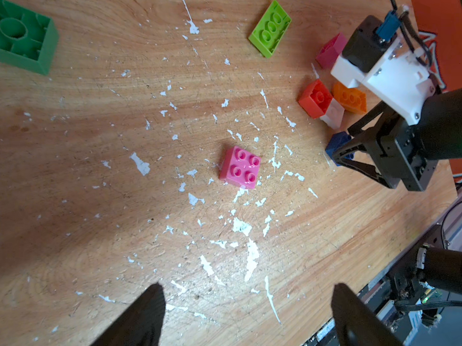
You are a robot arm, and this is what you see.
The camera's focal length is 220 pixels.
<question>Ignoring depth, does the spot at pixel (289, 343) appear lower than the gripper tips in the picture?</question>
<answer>yep</answer>
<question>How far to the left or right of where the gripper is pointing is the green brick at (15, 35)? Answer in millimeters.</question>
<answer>153 millimeters left</answer>
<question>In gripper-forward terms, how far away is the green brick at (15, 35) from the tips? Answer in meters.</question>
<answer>about 0.104 meters</answer>
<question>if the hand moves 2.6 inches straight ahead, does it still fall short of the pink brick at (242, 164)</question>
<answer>yep</answer>
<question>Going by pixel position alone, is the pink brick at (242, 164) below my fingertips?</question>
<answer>nope</answer>
